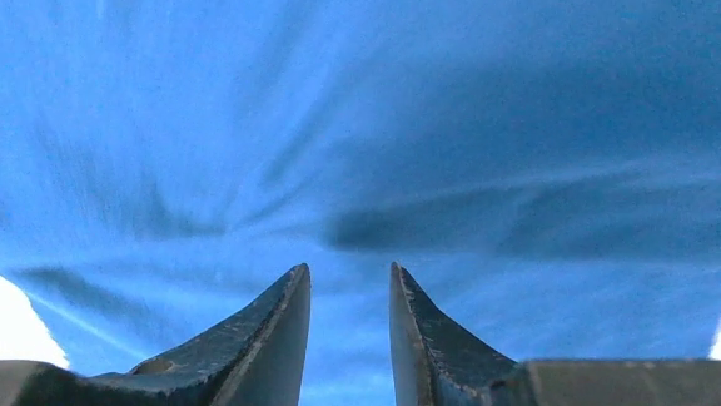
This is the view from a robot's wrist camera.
Quick one: fingertip distance to the navy cloth at <203, 107> (inches)? Roughly is fine. Digits only.
Answer: 3
